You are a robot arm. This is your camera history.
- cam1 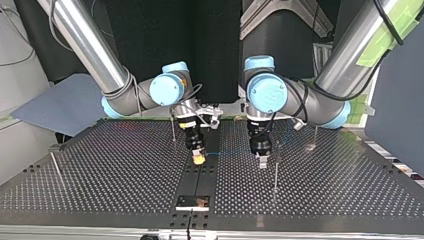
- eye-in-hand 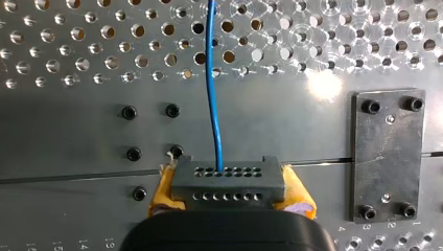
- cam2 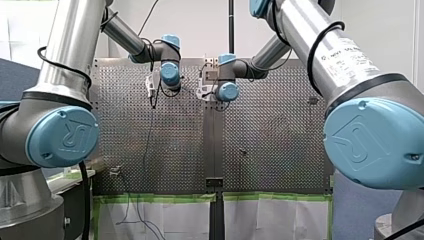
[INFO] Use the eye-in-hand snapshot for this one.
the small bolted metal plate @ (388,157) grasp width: 5.0 centimetres.
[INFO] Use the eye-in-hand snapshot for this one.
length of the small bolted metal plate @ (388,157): 9.9 centimetres.
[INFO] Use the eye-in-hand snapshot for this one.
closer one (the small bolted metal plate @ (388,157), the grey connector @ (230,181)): The grey connector.
